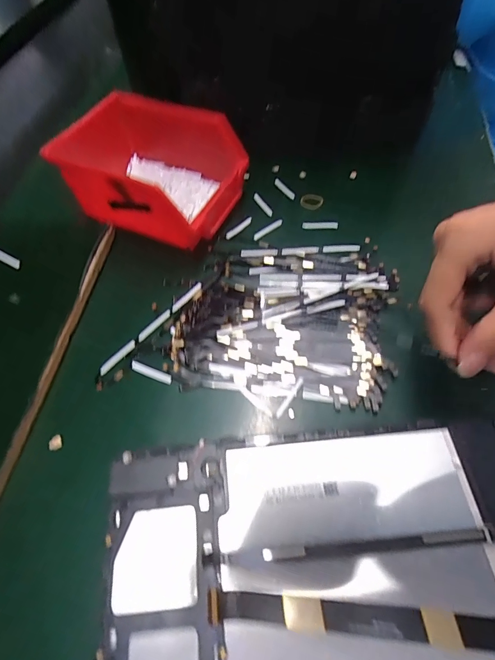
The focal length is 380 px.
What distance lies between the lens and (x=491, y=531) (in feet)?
0.633

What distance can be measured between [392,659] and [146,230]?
332 millimetres

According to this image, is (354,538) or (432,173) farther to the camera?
(432,173)

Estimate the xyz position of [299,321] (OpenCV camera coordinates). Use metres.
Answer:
(0.040, -0.006, 0.289)

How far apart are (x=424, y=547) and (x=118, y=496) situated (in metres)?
0.159

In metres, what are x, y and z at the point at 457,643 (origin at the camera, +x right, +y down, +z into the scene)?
(0.095, 0.142, 0.173)

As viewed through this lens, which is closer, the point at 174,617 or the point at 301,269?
the point at 174,617

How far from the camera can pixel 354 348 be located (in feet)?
0.908

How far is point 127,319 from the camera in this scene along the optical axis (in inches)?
12.11

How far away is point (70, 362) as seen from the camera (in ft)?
0.922

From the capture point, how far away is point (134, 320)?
30.6cm

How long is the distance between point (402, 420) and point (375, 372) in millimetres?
37

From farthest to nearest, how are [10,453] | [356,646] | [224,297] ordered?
[224,297] > [10,453] > [356,646]

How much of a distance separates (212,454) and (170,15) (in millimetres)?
387

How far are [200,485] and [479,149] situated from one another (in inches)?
17.76

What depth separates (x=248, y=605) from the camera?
18.3 cm

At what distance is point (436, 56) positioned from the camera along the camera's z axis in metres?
0.411

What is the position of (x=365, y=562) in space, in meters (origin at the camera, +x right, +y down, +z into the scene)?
(0.059, 0.115, 0.189)

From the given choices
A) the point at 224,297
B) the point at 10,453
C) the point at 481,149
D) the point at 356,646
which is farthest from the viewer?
the point at 481,149

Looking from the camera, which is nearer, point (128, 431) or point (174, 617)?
point (174, 617)

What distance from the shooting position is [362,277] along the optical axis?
314 mm

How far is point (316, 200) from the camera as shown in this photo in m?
0.370

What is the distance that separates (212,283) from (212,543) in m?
0.193
